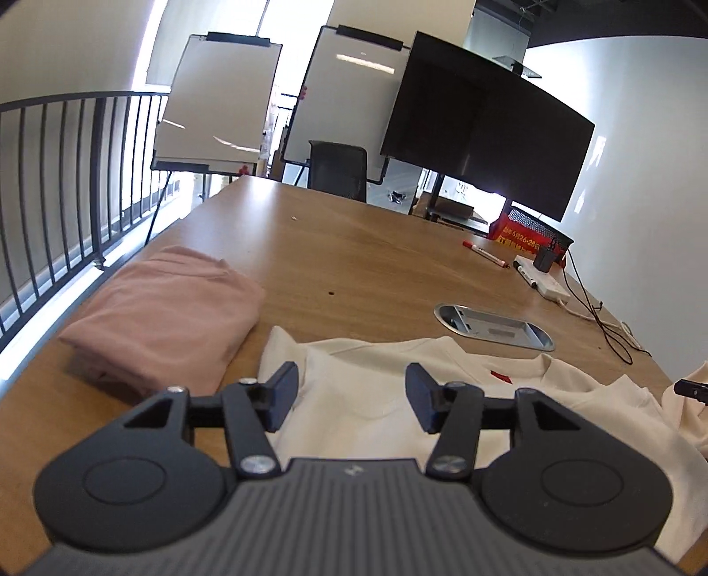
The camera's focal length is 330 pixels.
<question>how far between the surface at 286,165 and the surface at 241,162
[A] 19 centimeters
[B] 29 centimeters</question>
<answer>[B]</answer>
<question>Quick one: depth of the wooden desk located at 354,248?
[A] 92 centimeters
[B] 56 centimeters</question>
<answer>[B]</answer>
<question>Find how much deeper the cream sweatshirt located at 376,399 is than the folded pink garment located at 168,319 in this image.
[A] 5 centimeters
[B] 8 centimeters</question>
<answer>[A]</answer>
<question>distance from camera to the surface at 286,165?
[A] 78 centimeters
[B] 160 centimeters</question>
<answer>[B]</answer>
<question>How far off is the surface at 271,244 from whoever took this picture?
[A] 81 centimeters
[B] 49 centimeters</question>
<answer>[B]</answer>
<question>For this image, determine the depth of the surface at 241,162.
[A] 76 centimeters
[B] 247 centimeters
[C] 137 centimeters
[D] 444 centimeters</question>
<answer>[C]</answer>
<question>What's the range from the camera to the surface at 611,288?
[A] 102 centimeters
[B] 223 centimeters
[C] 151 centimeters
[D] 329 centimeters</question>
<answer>[C]</answer>
